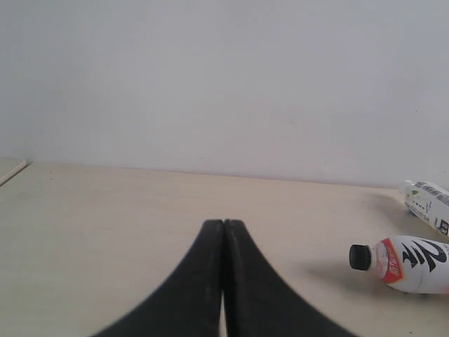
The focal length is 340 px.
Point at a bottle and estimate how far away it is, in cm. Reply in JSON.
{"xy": [410, 263], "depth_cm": 39.2}
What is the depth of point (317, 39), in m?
0.596
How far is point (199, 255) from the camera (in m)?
0.090
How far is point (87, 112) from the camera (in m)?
0.670
